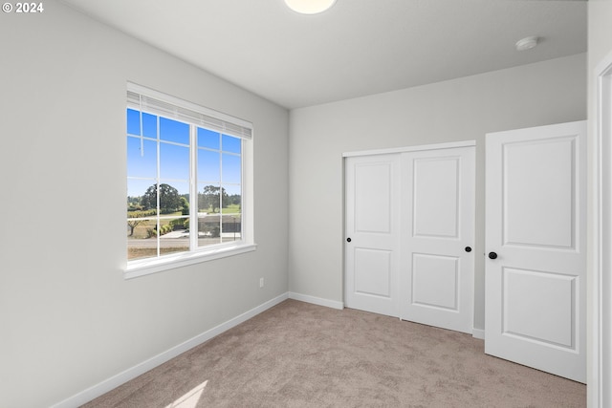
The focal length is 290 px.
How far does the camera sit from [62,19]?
1868mm

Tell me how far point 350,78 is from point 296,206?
1.84 m

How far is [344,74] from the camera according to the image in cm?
295

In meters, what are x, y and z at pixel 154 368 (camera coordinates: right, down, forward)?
(-1.27, 1.38, 2.40)

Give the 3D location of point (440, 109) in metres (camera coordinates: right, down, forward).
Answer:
(1.48, -1.04, 3.15)

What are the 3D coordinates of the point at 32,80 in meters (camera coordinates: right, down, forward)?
(-1.67, -0.76, 1.75)

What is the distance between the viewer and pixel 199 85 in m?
2.81

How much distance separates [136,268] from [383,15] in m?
2.66

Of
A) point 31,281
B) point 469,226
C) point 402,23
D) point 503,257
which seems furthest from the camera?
point 469,226

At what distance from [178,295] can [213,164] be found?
140cm

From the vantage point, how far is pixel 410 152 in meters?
3.34

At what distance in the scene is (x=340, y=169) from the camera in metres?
3.77

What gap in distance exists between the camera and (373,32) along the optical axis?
2215 mm

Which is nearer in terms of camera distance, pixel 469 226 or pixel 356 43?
pixel 356 43

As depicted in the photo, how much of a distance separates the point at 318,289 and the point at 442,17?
3.26 m

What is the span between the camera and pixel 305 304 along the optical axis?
3.94 m

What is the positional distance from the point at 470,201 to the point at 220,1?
289 centimetres

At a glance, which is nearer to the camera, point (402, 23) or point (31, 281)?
point (31, 281)

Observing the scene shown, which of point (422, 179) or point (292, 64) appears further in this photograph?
point (422, 179)

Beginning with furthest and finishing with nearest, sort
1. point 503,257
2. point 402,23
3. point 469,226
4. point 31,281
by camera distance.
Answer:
1. point 469,226
2. point 503,257
3. point 402,23
4. point 31,281

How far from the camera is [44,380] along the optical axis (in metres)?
1.80

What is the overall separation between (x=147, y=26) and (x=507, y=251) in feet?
11.3

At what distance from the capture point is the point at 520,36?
2271 mm
